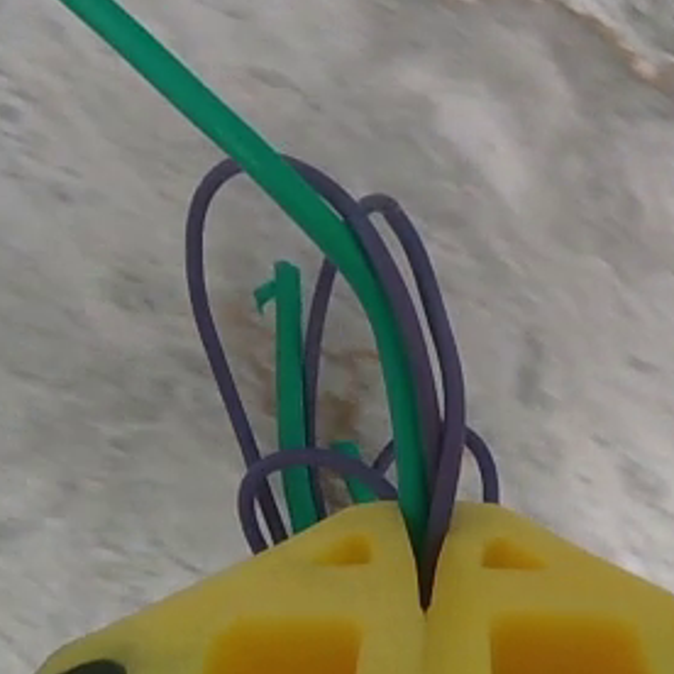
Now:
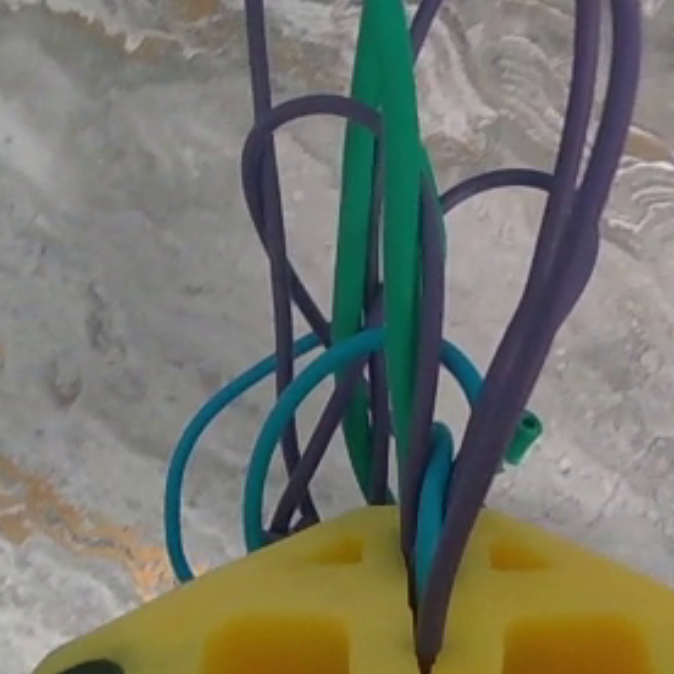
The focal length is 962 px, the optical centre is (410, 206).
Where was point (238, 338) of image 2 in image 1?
[673, 428]
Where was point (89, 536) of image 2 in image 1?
hidden
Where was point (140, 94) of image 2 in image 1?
[640, 126]
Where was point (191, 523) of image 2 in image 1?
hidden
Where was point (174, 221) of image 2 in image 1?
[640, 280]
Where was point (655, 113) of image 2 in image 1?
out of view
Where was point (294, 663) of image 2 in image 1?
on the gripper
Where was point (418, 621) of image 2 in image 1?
on the gripper
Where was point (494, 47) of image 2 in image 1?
out of view
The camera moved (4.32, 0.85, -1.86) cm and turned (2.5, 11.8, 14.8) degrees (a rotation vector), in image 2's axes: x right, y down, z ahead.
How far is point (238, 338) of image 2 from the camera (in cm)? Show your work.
Match in image 1: (673, 428)
Lens distortion: small
With the camera's turn undone = (673, 428) rotated by (-2.5, -11.8, -14.8) degrees = (523, 415)
Disparity in x = 523 − 238 = 285 px
Pixels from centre = 523 − 410 = 113 px
Depth = (focal length × move right − pixels from centre × move ahead) / disparity = (962 × 4.32 − 113 × (-1.86)) / 285 = (4155.84 − (-210.18)) / 285 = 4366.02 / 285 = 15.3 cm
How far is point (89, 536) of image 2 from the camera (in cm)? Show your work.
Match in image 1: hidden, so can't triangulate
Depth ≈ 14.3 cm
